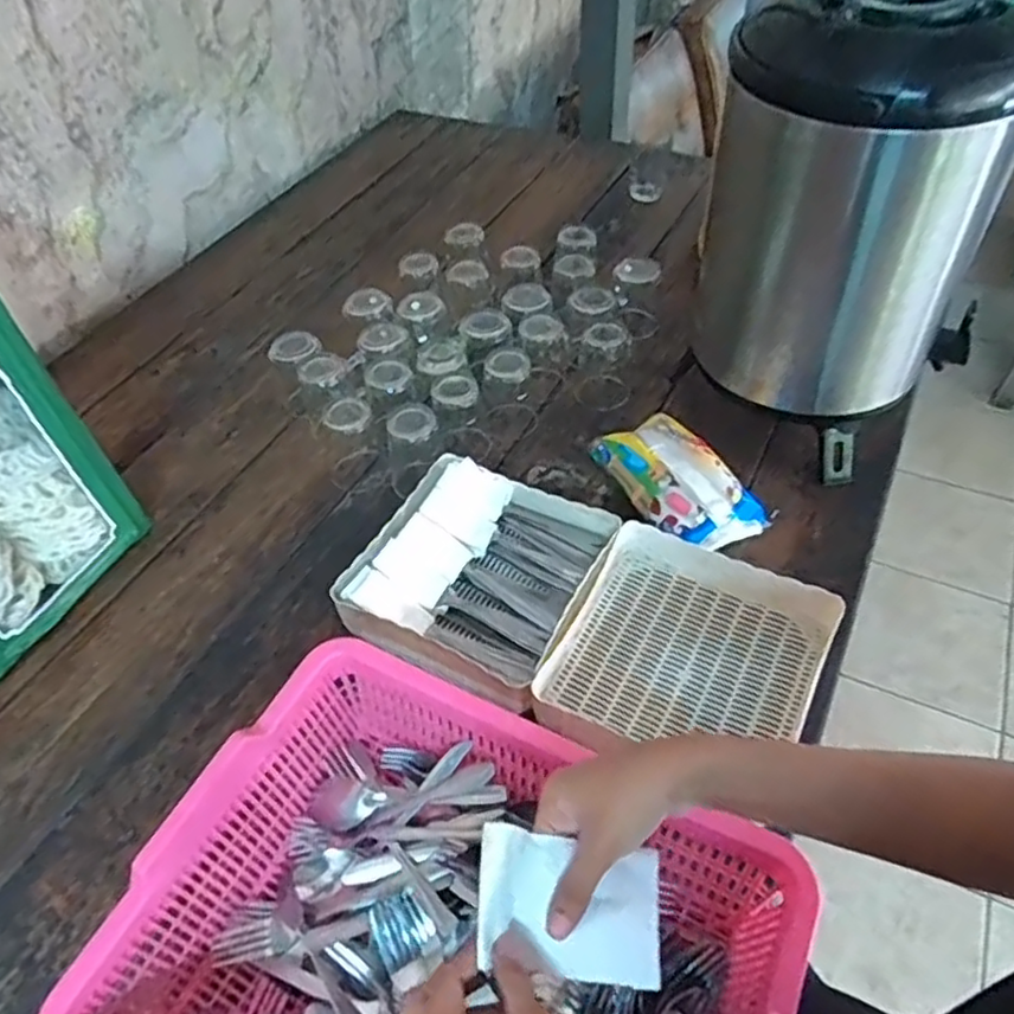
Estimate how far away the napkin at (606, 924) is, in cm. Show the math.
Endpoints: (477, 906), (658, 906)
Actual size ≈ 10.0 cm
Apparent size = 658 − 477 = 181 px
Focal length ≈ 750 px
Distance from the camera = focal length × actual size / apparent size = 750 × 10.0 / 181 = 41.4 cm
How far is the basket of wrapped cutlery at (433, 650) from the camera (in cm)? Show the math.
Endpoints: (329, 596), (531, 694)
Actual size ≈ 22.2 cm
Apparent size = √((531 − 329)² + (694 − 596)²) = 225 px
Distance from the camera = focal length × actual size / apparent size = 750 × 22.2 / 225 = 74.0 cm
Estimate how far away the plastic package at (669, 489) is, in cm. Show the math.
Endpoints: (619, 432), (725, 547)
Actual size ≈ 17.0 cm
Apparent size = √((725 − 619)² + (547 − 432)²) = 156 px
Distance from the camera = focal length × actual size / apparent size = 750 × 17.0 / 156 = 81.7 cm
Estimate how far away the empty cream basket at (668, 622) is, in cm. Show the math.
Endpoints: (558, 625), (808, 715)
Actual size ≈ 24.2 cm
Apparent size = √((808 − 558)² + (715 − 625)²) = 266 px
Distance from the camera = focal length × actual size / apparent size = 750 × 24.2 / 266 = 68.2 cm
